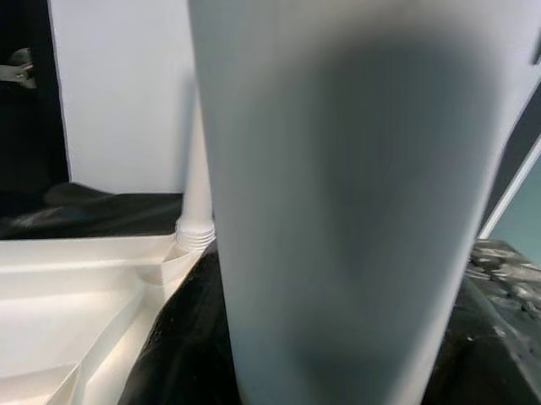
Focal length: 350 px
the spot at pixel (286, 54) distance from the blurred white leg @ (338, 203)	2.9 centimetres
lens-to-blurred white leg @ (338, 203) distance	5.2 centimetres
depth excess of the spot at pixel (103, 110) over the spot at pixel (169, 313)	40.4 centimetres
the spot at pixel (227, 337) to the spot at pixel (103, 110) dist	48.5 centimetres
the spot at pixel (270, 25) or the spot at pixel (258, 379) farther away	the spot at pixel (270, 25)
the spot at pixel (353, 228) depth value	5.3 centimetres
